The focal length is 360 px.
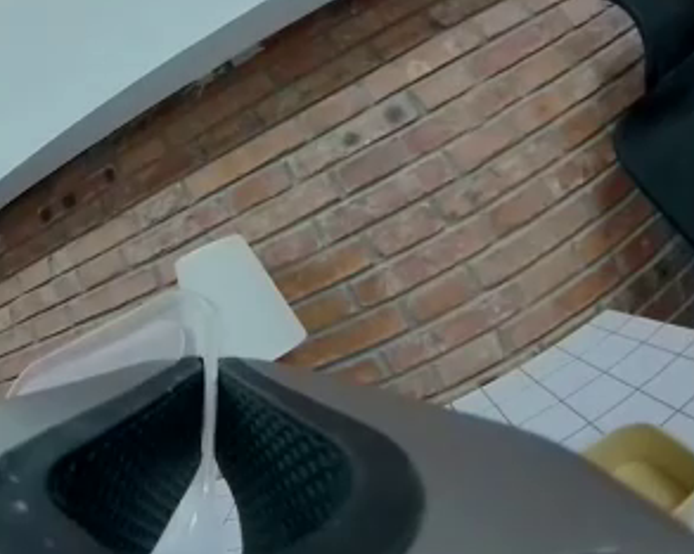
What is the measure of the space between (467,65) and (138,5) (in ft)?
1.957

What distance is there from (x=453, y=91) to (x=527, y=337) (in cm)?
42.4

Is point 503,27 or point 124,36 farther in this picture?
point 503,27

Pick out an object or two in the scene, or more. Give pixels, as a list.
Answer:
- tray [647, 469]
- film [145, 356]

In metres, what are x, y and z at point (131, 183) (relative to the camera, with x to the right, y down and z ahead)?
(-0.411, -0.173, 0.592)

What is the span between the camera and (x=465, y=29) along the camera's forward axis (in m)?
0.583

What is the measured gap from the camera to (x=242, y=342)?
1.496 feet

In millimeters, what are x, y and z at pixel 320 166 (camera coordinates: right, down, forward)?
(-38, -184, 599)

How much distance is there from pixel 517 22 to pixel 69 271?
40.39 inches

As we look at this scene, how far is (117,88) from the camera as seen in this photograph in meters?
0.438

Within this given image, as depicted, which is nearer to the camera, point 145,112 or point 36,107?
point 36,107

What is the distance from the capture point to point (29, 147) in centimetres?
44.2

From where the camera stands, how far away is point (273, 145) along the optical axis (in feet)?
1.948

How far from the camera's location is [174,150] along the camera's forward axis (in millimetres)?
589

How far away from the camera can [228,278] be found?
0.467m

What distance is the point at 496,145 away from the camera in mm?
603

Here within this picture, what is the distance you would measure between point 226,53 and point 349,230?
373 millimetres
